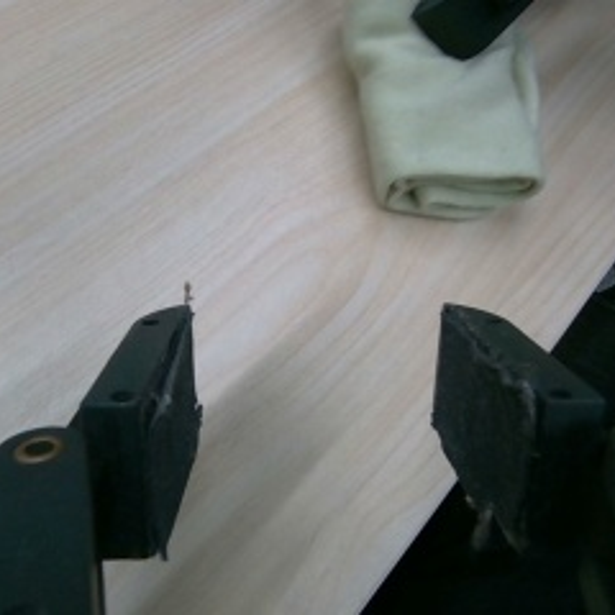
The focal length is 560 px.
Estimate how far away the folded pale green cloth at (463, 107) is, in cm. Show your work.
True size ≈ 5.7 cm
Edge pixels: (359, 111), (538, 105)
Apparent size = √((538 − 359)² + (111 − 105)²) = 179 px
Depth = focal length × true size / apparent size = 560 × 5.7 / 179 = 17.8 cm
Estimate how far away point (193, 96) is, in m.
0.170
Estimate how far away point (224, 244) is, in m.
0.150
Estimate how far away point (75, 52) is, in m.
0.170
